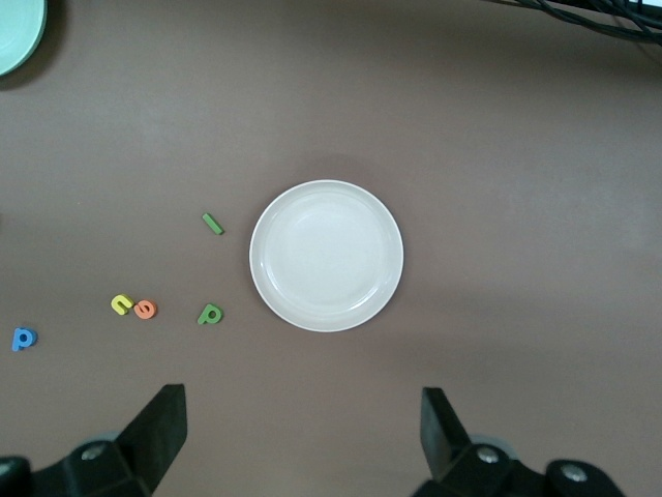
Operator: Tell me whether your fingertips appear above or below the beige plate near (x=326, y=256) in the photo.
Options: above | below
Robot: below
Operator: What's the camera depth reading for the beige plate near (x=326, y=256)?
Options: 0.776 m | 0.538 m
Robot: 0.538 m
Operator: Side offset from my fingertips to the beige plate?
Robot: Right: 0.005 m.
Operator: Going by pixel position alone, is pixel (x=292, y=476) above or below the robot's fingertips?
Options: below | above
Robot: below
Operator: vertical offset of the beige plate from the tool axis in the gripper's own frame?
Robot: Up: 0.008 m.
